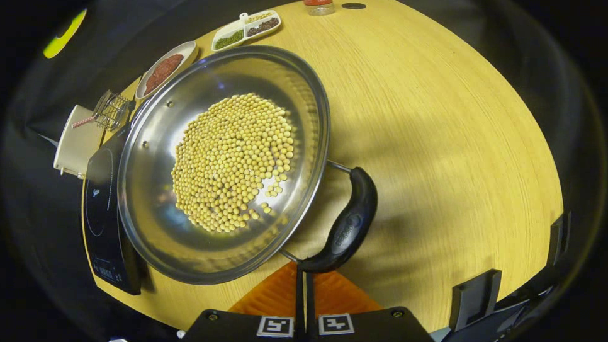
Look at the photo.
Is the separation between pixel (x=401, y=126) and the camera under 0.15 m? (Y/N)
N.

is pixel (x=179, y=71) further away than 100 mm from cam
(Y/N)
Y.

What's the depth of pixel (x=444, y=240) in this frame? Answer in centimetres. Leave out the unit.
15.3

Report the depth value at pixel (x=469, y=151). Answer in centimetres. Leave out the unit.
17.2

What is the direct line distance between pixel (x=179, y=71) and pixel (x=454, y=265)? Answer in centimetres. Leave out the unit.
57.7

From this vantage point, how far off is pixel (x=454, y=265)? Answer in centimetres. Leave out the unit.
14.0

